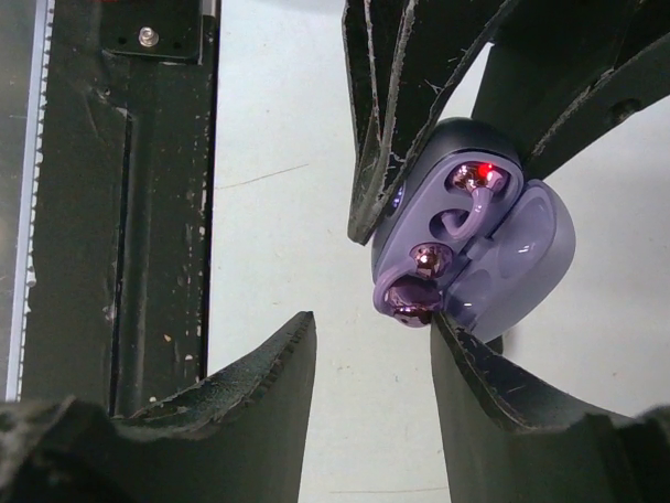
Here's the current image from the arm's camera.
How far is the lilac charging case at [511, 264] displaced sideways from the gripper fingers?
Estimate: 3.8cm right.
